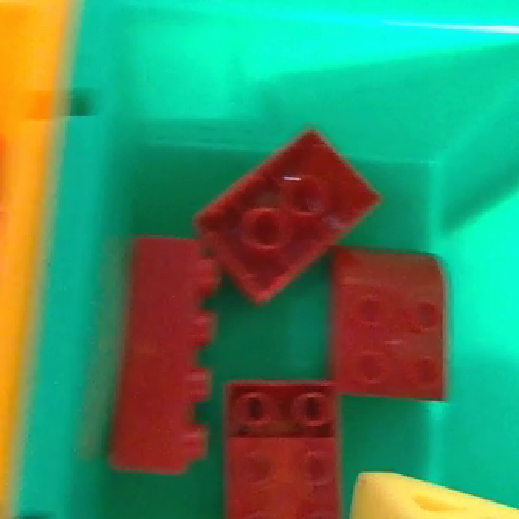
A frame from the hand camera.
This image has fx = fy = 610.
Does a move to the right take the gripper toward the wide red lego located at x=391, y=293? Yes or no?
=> Yes
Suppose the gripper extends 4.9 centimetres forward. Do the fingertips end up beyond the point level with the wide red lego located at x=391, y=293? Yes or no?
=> No
